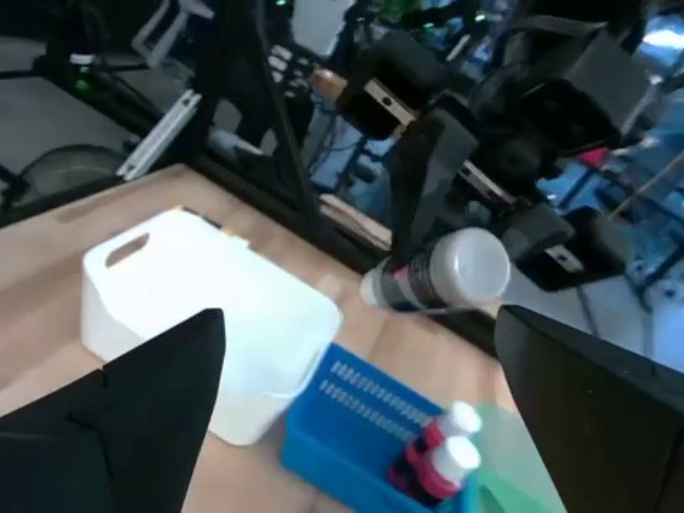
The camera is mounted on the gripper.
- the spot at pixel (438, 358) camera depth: 0.591 meters
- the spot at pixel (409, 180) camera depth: 0.249 meters
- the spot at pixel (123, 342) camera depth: 0.351 meters
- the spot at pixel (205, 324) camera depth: 0.094 meters
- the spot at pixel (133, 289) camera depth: 0.437 meters
